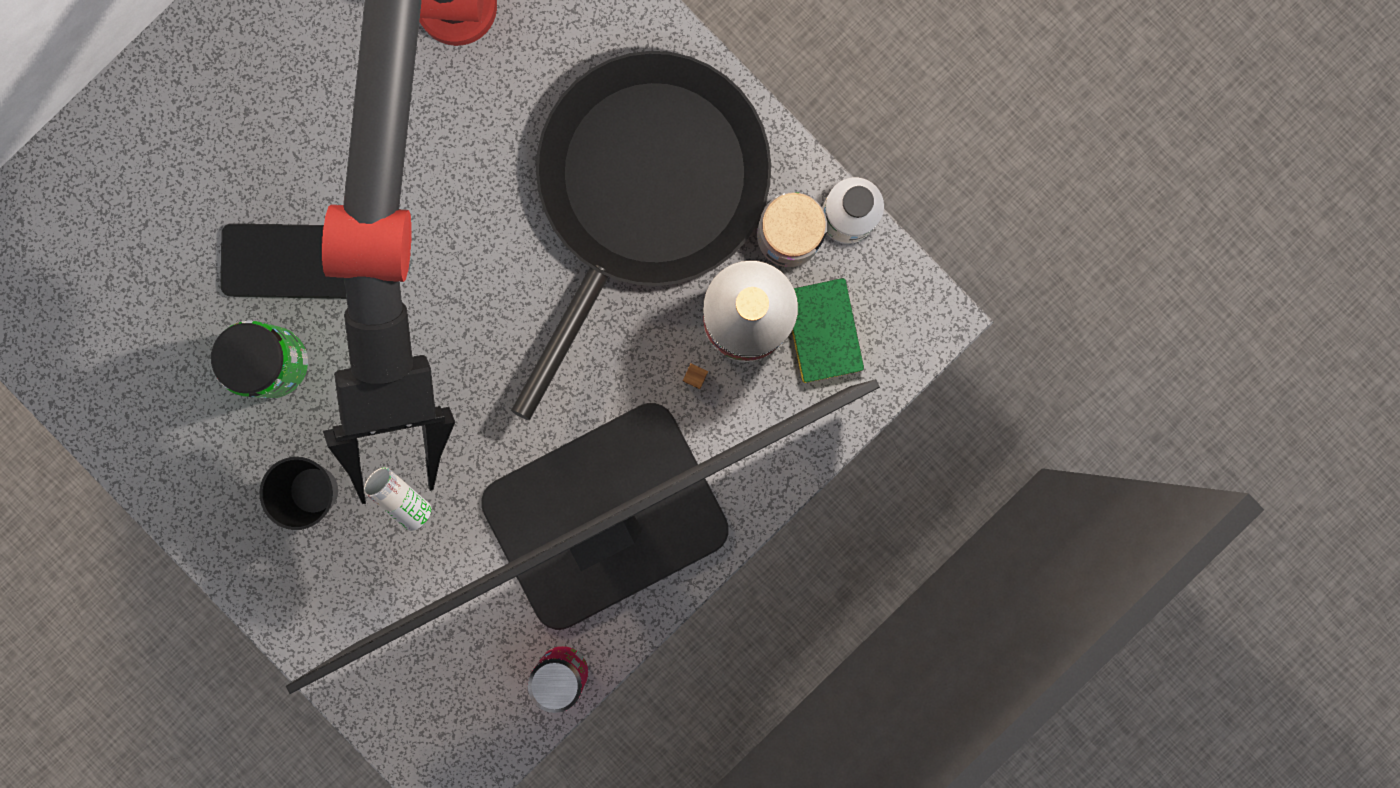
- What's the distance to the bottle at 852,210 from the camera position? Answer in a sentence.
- In camera coordinates, the bottle at 852,210 has a depth of 2.21 metres.
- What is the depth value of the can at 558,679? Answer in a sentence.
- The distance between the lens and the can at 558,679 is 2.23 metres.
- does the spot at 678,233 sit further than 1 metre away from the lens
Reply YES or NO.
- YES
